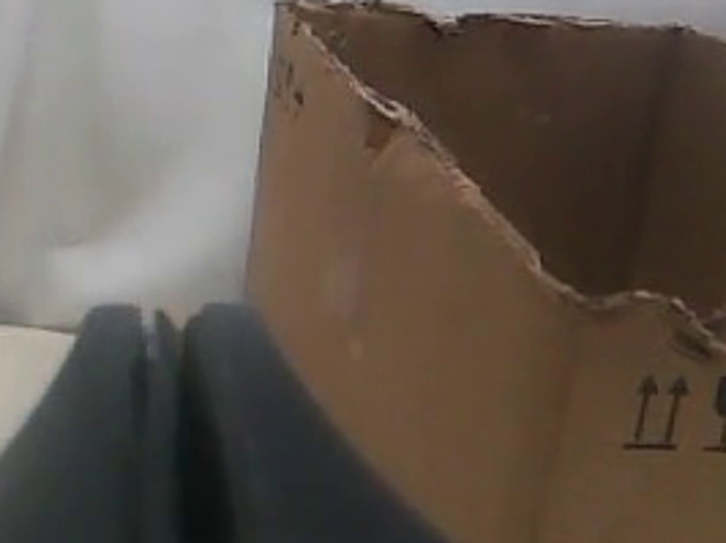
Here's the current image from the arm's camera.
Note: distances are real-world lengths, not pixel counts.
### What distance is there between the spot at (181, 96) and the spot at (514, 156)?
approximately 6.5 in

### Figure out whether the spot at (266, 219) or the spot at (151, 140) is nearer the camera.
the spot at (266, 219)

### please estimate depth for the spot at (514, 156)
approximately 24.7 in

